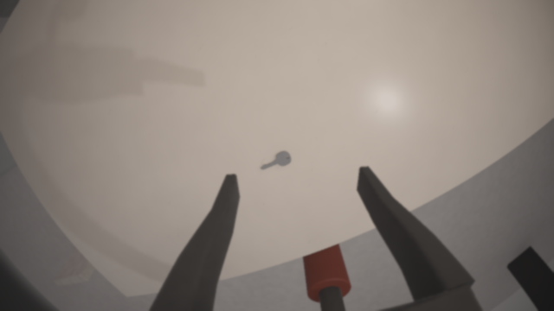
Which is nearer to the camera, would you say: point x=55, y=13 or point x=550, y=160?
point x=55, y=13

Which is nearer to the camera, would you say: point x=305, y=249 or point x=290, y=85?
point x=290, y=85

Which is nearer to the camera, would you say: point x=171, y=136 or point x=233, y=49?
point x=233, y=49

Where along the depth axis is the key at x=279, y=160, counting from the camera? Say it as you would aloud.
thirty-two centimetres

